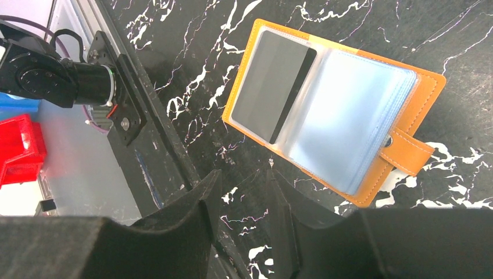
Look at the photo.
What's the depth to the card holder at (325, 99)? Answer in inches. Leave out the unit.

7

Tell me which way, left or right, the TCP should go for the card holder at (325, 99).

right

